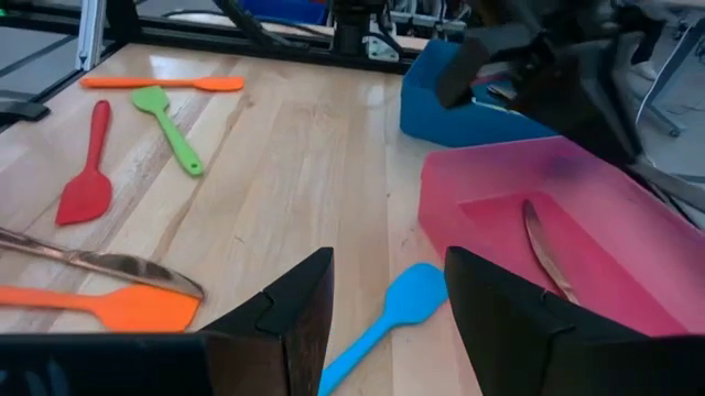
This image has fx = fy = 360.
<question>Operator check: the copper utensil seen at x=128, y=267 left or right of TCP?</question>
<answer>left</answer>
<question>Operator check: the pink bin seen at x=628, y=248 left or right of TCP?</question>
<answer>right</answer>
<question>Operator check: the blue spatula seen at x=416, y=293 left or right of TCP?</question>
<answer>right</answer>
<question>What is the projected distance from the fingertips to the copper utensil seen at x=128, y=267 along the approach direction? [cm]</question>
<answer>14.6</answer>
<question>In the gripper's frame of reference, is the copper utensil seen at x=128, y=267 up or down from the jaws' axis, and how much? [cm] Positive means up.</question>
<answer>-9.2</answer>
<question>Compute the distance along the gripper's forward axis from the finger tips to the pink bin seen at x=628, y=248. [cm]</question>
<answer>20.1</answer>
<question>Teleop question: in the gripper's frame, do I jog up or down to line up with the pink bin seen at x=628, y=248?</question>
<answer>down</answer>
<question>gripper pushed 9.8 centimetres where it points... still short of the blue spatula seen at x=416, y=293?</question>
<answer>yes</answer>
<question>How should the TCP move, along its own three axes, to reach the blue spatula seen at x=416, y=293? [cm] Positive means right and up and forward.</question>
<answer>4.0, -11.5, 14.7</answer>
